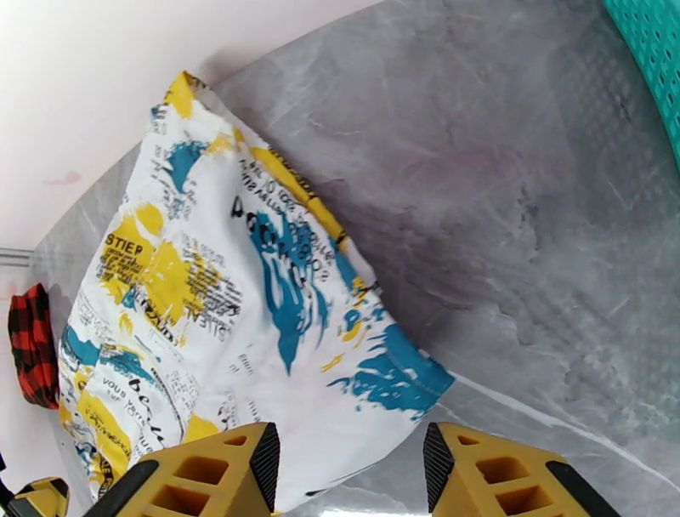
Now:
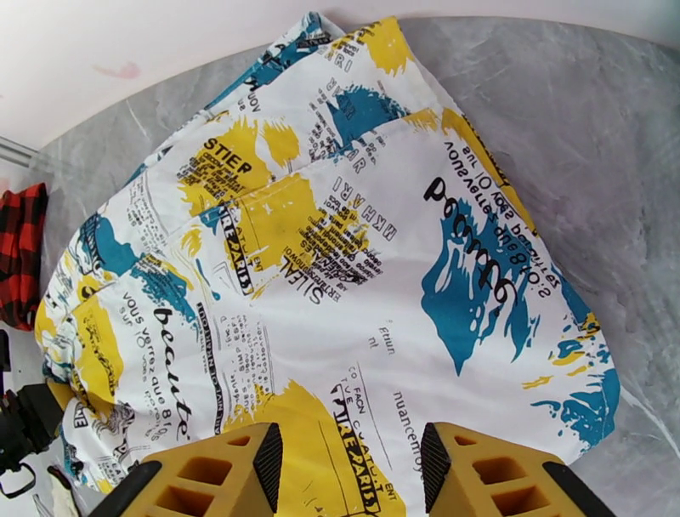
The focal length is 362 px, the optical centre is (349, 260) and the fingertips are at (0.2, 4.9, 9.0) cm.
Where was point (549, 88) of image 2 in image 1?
[383, 82]
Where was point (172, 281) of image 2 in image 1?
[129, 357]
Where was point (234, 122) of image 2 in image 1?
[122, 216]
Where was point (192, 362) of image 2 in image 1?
[166, 415]
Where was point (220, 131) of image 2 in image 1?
[115, 226]
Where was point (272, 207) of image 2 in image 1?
[162, 272]
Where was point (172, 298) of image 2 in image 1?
[135, 369]
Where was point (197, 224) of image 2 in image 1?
[123, 310]
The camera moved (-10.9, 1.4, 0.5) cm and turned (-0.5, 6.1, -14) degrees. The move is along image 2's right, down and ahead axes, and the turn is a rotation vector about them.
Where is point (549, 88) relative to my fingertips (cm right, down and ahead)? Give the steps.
In image 1: (383, 82)
Lens distortion: too large to triangulate
Depth by eye ~ 18.9 cm
Right of the camera ~ 13.4 cm
Down from the camera ~ -11.5 cm
Offset = (right, down, depth) - fingertips = (13.4, -11.5, 18.9) - (0.2, 4.9, 9.0) = (13.2, -16.4, 9.9) cm
If I closed now, would that point be between the fingertips? no
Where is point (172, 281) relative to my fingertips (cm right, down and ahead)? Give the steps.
In image 1: (129, 357)
Lens distortion: too large to triangulate
Depth by eye ~ 22.1 cm
Right of the camera ~ -11.9 cm
Down from the camera ~ 1.4 cm
Offset = (right, down, depth) - fingertips = (-11.9, 1.4, 22.1) - (0.2, 4.9, 9.0) = (-12.1, -3.5, 13.1) cm
If I closed now, would that point be between the fingertips? no
